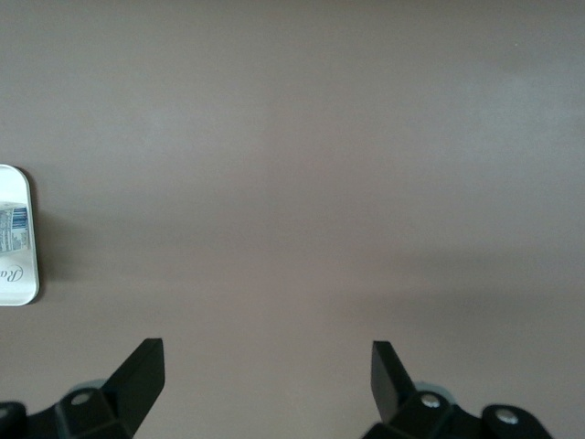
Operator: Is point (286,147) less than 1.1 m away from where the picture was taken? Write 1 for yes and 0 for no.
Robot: 1
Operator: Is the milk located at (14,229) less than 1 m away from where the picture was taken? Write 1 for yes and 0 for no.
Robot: 1
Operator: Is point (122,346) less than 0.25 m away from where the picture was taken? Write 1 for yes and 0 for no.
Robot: 0
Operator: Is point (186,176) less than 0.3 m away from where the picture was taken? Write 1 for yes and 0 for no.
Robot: 0
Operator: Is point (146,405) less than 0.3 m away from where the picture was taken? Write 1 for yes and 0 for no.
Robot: 1
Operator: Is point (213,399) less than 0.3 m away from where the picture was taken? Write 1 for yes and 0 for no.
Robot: 0
